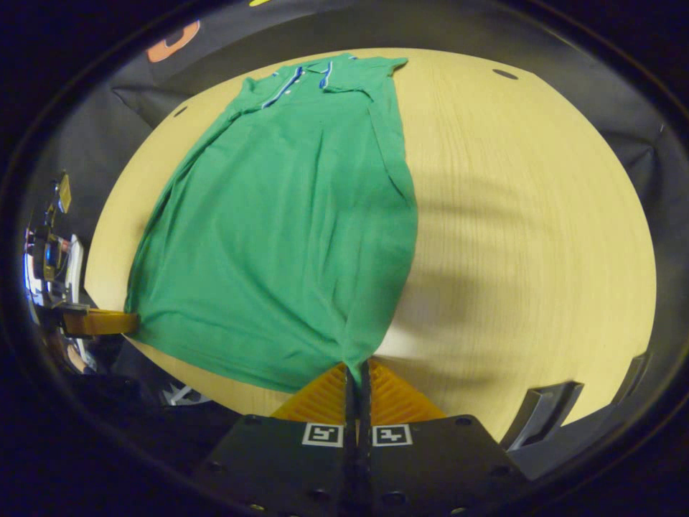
Which is nearer to us in this shot, the surface at (454, 253) or the surface at (348, 123)?
The surface at (454, 253)

From where this photo was taken, how far away is the surface at (473, 123)?
Approx. 17.8 centimeters

Find out if the surface at (379, 104) is farther than 40 centimeters from the camera
Write 1 for yes and 0 for no.
0

Is the camera more than 37 centimeters away from the surface at (356, 213)? Write 1 for yes and 0 for no.
0

Quick sanity check: the surface at (246, 402) more than 8.2 centimeters out from the camera? Write 1 for yes and 0 for no.
1

